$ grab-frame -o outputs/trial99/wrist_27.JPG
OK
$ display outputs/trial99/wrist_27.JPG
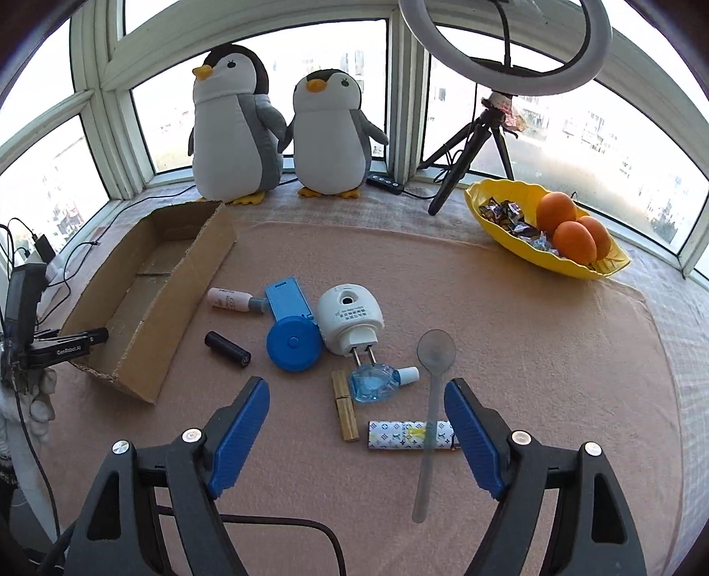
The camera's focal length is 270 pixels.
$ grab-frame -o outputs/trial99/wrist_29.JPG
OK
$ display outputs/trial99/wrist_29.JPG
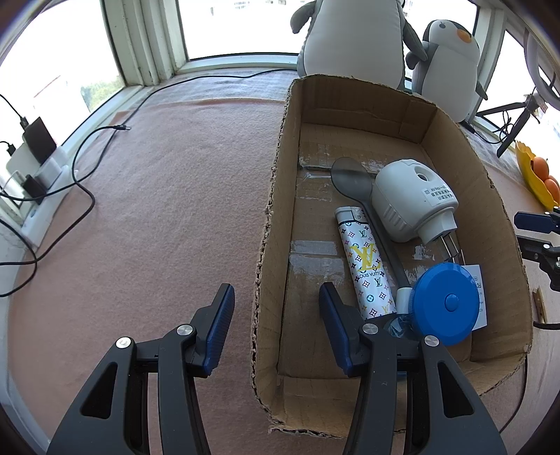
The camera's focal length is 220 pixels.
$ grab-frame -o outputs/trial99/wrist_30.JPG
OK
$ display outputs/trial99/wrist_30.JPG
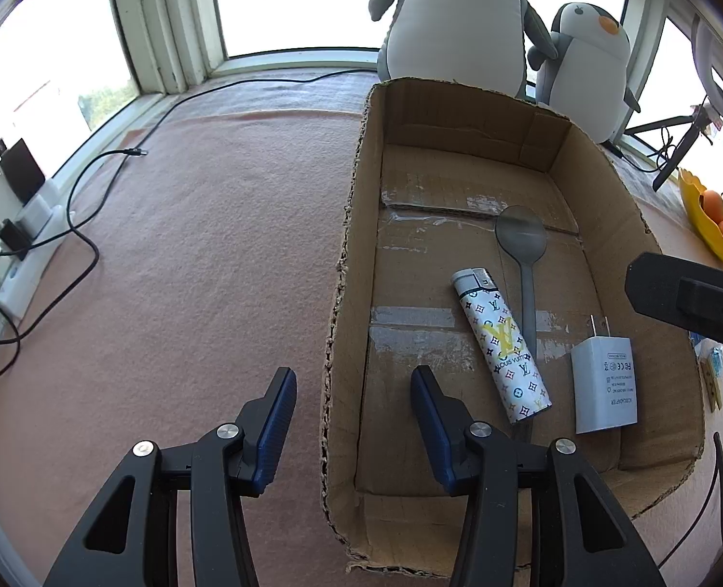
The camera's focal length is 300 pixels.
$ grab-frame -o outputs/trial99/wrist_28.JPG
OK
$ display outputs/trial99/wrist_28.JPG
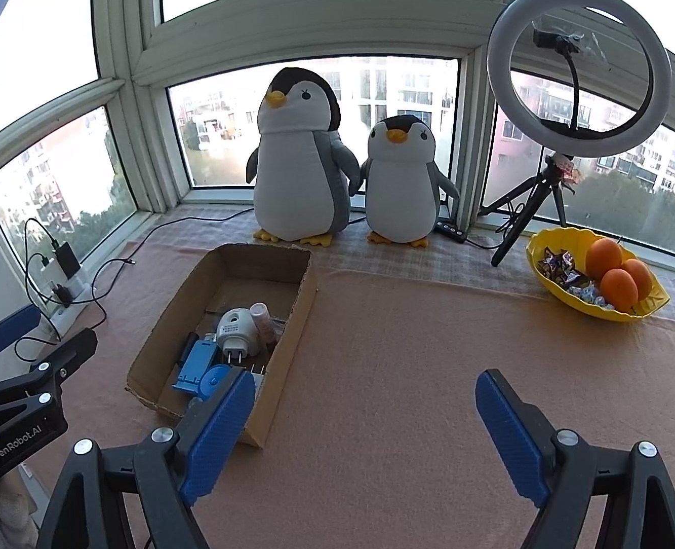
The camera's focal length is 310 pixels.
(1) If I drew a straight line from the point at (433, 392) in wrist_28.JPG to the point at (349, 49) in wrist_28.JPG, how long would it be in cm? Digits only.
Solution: 52.1
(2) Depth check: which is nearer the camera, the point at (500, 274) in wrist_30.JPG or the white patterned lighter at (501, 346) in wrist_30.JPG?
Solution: white patterned lighter at (501, 346) in wrist_30.JPG
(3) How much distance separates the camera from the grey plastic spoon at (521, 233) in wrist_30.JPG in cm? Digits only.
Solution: 17.4
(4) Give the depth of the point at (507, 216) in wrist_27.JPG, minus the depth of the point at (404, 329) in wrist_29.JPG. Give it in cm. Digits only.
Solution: 23.1
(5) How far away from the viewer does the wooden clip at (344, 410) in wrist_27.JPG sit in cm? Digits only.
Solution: 20.2
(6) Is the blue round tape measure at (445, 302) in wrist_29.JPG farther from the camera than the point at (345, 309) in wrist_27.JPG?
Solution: no
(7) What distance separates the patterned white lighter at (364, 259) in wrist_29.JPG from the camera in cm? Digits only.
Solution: 12.6
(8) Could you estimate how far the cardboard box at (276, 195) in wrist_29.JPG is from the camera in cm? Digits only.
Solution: 10.2
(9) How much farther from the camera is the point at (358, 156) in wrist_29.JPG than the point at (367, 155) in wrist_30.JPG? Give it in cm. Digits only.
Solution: 5.2
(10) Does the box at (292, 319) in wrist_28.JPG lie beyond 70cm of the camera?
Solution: no
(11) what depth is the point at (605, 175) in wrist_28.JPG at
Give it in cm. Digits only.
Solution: 42.3
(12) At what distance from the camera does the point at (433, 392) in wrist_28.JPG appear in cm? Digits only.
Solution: 32.2
